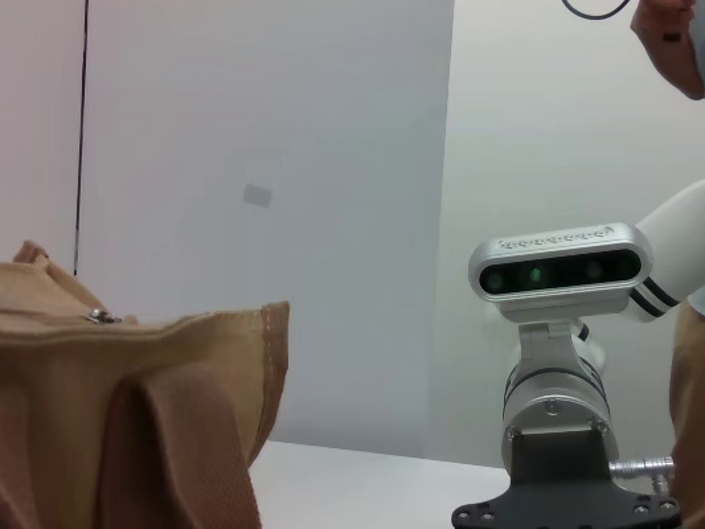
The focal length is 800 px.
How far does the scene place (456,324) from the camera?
1601 mm

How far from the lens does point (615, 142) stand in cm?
146.4

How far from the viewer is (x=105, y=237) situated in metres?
0.93

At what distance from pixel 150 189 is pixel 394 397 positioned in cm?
36.1

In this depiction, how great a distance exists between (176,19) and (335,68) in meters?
0.19

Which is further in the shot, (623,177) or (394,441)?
(623,177)

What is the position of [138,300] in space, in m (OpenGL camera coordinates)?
(-0.244, -0.042, -0.926)

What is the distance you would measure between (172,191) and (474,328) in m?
0.83

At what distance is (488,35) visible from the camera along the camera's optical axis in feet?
4.95

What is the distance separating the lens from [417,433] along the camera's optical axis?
2.820 ft

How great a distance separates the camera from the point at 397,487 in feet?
2.48

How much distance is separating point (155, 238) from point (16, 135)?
18.5 cm

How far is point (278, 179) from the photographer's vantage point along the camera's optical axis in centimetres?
88.4

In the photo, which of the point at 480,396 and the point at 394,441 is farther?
the point at 480,396

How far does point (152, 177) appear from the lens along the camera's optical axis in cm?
91.8

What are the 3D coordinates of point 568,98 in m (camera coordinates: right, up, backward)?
(0.395, 0.305, -1.479)

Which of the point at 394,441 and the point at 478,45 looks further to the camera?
the point at 478,45

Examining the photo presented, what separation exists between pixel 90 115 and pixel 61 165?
78mm

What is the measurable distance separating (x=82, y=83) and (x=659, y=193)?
3.308 feet

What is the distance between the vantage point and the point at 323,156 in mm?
869

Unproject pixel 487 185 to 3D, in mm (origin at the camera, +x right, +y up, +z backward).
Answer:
(256, 150, -1528)
